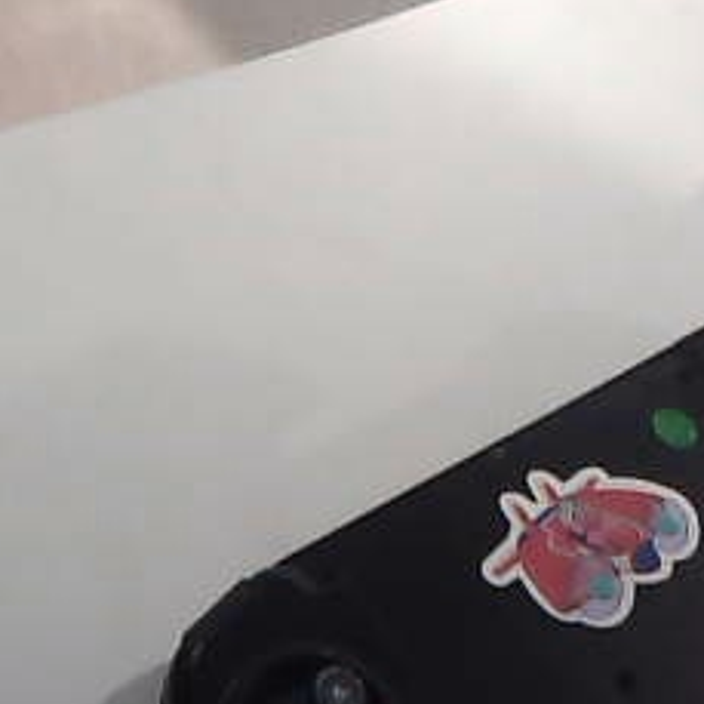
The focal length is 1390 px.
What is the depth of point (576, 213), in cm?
39.9
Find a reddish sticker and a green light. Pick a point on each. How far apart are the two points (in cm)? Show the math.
Reddish sticker: at (594, 536), depth ≈ 29.7 cm
Green light: at (677, 428), depth ≈ 32.1 cm
Gap in the image plane ≈ 3.1 cm
Depth gap = 32.1 - 29.7 = 2.4 cm
Distance = sqrt(gap in the image plane^2 + depth gap^2) = sqrt(3.1^2 + 2.4^2) = 3.9 cm
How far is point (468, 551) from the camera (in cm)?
28.9
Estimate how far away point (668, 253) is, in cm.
39.6
